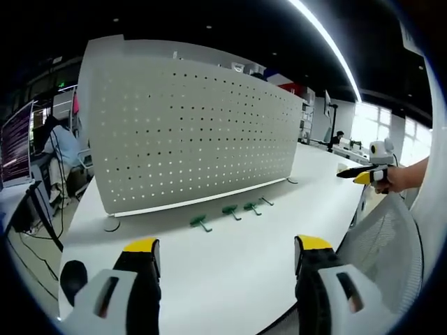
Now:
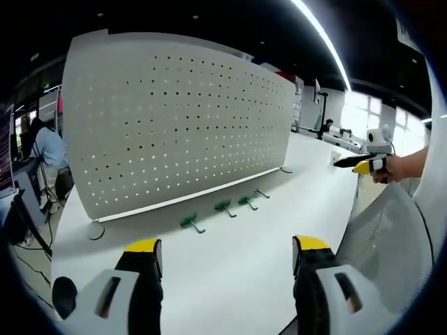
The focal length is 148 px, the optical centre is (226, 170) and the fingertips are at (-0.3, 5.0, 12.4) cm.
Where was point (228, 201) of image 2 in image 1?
[235, 206]
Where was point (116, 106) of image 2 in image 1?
[135, 115]
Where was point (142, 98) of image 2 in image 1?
[160, 110]
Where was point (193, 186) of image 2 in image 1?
[204, 191]
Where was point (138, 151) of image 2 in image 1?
[156, 157]
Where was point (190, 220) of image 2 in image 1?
[199, 220]
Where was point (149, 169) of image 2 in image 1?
[165, 173]
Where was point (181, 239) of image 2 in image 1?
[189, 236]
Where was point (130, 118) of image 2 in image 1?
[149, 127]
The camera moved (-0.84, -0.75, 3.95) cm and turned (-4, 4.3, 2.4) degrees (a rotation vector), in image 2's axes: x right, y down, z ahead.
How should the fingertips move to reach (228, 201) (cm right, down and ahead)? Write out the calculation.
Match in image 1: (235, 206)
Lens distortion: small
Corrected for the turn = (235, 206) rotated by (4, -4.3, -2.4) degrees = (225, 195)
Parallax in y = 195 - 201 = -6 px, too small to triangulate
Depth ≈ 35.6 cm
Right of the camera ≈ 0.7 cm
Down from the camera ≈ 7.4 cm
From the fingertips = (right, down, depth) - fingertips = (0.7, 7.4, 35.6) - (-0.3, 5.0, 12.4) = (1.0, 2.4, 23.2) cm
If I closed now, would that point be between the fingertips? no
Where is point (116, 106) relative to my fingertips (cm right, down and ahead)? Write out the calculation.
Match in image 1: (135, 115)
Lens distortion: too large to triangulate
Depth ≈ 19.3 cm
Right of the camera ≈ -19.8 cm
Down from the camera ≈ -11.7 cm
From the fingertips = (right, down, depth) - fingertips = (-19.8, -11.7, 19.3) - (-0.3, 5.0, 12.4) = (-19.5, -16.7, 6.9) cm
If I closed now, would that point be between the fingertips? no
